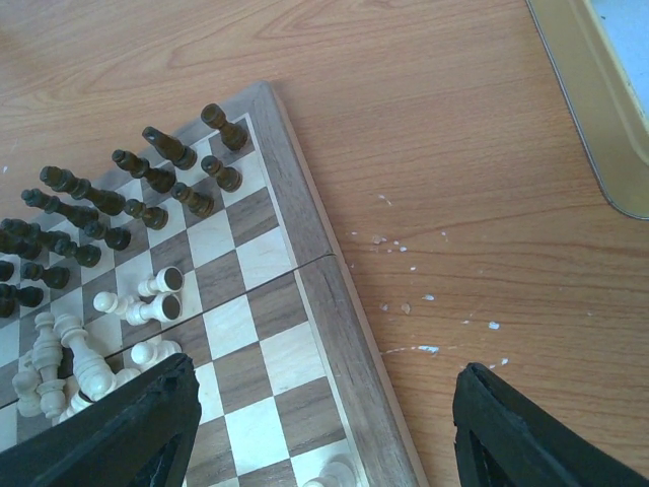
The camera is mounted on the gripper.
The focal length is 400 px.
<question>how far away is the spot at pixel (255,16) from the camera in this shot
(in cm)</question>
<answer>33.7 cm</answer>
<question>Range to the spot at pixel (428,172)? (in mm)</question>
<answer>237 mm</answer>
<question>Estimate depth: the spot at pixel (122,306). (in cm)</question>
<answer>24.0 cm</answer>
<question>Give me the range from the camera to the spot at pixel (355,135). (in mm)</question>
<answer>264 mm</answer>
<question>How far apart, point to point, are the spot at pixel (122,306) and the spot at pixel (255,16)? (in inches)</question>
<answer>10.2 in</answer>
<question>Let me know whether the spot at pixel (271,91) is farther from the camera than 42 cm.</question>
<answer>no</answer>
